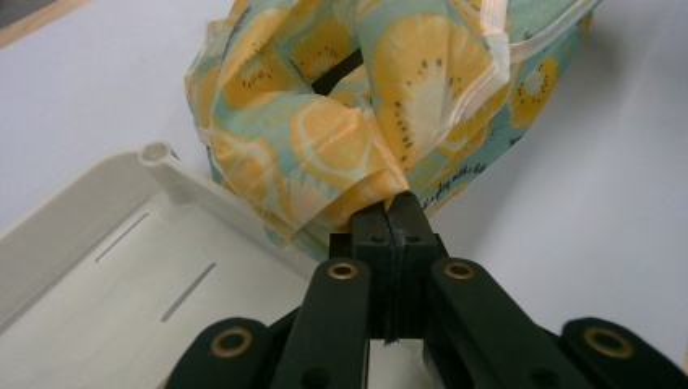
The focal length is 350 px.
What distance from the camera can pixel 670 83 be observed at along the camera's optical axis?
9.18 inches

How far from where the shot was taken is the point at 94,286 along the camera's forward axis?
0.587ft

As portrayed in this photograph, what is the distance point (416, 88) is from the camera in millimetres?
93

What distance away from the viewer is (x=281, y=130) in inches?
3.84

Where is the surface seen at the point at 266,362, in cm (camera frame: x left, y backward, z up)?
(1.3, -5.7, -2.7)

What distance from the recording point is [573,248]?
17.7 cm

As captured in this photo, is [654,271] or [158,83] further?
[158,83]

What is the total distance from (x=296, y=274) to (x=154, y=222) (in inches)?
3.47

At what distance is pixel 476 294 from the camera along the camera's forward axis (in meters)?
0.066

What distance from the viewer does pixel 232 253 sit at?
0.184m

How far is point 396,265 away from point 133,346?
0.146 metres

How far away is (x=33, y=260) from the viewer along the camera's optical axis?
0.558 ft

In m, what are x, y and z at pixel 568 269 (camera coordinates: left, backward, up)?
(-0.110, -0.171, -0.037)

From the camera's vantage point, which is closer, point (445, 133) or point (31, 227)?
point (445, 133)

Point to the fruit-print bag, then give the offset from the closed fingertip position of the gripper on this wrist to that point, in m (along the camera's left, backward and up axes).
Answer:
[349,114], offset (0.008, 0.020, 0.029)

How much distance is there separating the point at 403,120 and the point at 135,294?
0.161 m

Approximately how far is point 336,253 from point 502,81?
73 millimetres

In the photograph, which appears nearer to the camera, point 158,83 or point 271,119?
point 271,119
